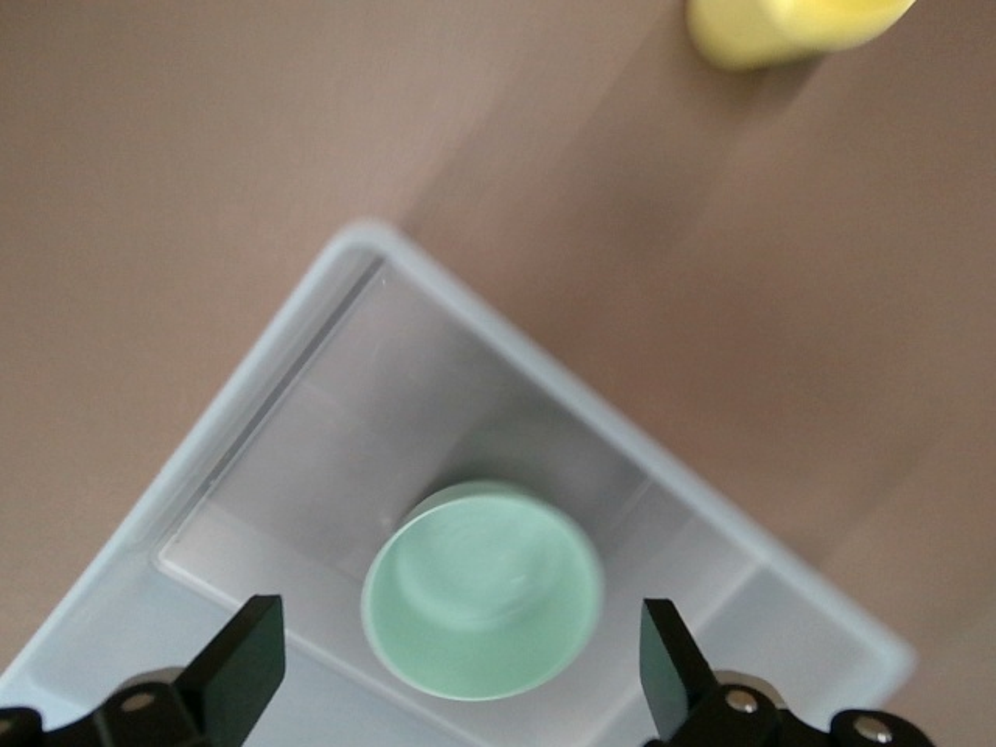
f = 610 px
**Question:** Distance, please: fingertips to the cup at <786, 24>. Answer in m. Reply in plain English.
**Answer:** Measured from the fingertips, the cup at <786, 24> is 0.245 m away.

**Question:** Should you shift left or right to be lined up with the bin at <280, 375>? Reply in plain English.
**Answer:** To center on the bin at <280, 375>, the arm must translate left.

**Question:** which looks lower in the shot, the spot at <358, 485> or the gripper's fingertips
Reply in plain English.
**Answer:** In the shot, the gripper's fingertips appear lower than the spot at <358, 485>.

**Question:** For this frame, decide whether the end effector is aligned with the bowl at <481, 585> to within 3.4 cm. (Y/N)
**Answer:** N

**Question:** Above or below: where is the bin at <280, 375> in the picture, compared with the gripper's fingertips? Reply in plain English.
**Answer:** In the picture, the bin at <280, 375> is above the gripper's fingertips.

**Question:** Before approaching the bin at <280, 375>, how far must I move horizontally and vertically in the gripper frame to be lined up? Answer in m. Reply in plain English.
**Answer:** To line the gripper up with the bin at <280, 375> in its own frame, it should move 0.102 m left and 0.052 m up.

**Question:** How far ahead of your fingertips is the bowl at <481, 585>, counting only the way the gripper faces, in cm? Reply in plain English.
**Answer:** The forward distance from the fingertips along the gripper's axis to the bowl at <481, 585> is 16.0 cm.

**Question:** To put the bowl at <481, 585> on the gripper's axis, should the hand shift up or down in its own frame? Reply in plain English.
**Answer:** In the gripper's own frame, the vertical direction toward the bowl at <481, 585> is down.

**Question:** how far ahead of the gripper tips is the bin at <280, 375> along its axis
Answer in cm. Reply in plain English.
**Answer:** Depth-wise, along the approach, the bin at <280, 375> lies in front of the fingers by 14.4 cm.

